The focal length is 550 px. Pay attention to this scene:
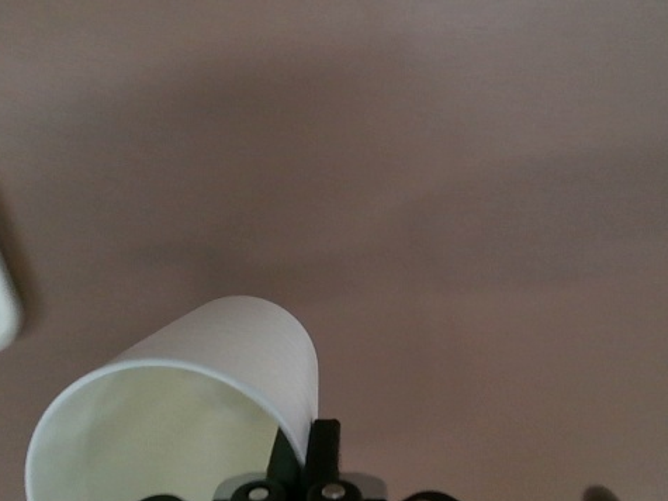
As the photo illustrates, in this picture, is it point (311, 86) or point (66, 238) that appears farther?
point (66, 238)

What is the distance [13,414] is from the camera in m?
0.38

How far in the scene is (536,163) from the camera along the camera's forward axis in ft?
0.96

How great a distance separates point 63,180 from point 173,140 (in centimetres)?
7.1

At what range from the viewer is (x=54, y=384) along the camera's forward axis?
0.37m

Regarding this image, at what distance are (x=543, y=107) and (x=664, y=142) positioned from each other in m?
0.07

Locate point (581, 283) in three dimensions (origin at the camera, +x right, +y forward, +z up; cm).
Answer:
(14.5, 31.6, -1.9)

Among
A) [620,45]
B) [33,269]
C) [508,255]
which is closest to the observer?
[620,45]

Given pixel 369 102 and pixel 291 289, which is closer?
pixel 369 102

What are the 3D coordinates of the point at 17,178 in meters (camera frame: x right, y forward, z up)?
(-0.183, 0.316, 0.042)

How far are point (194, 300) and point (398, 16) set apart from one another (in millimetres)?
201

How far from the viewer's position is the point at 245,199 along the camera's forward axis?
12.26 inches

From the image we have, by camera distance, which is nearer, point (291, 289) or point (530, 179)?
point (530, 179)

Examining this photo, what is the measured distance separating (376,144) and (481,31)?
7.7 centimetres

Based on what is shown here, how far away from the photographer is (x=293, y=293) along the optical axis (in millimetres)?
331

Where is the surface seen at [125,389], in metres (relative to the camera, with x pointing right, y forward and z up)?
(-0.067, 0.175, -0.044)

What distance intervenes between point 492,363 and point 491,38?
0.19m

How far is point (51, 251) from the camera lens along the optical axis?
1.089 feet

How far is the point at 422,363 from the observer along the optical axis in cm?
34.2

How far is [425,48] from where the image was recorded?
27.6 centimetres

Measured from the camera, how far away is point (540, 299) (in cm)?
32.1

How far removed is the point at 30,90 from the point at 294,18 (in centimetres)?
15.0

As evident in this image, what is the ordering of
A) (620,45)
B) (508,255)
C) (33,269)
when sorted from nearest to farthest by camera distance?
(620,45) → (508,255) → (33,269)
